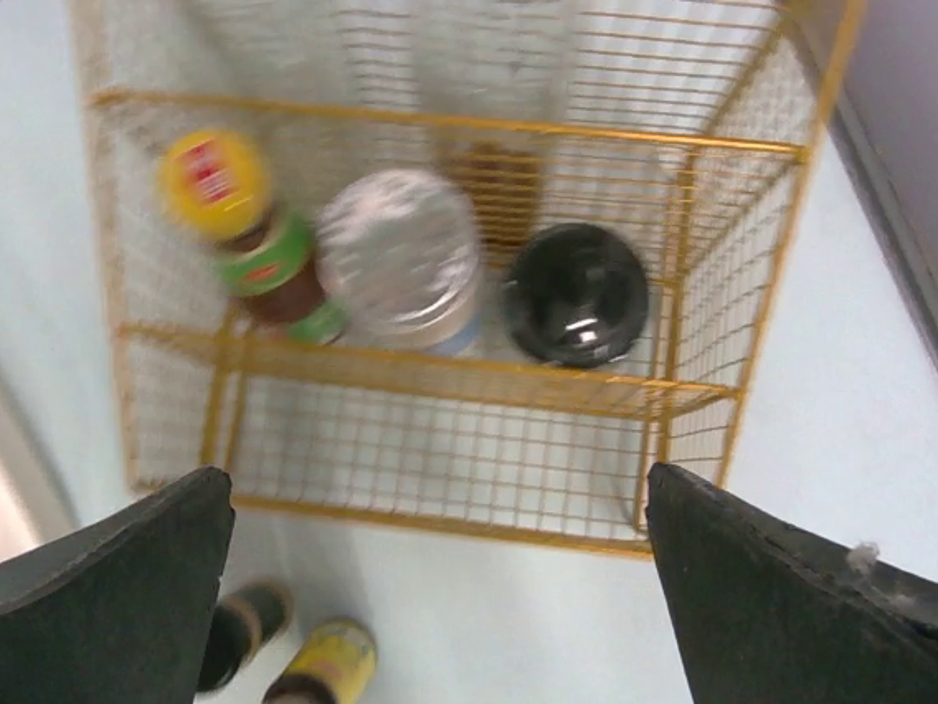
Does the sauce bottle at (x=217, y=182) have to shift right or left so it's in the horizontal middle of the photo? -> Right
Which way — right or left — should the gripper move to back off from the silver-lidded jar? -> Right
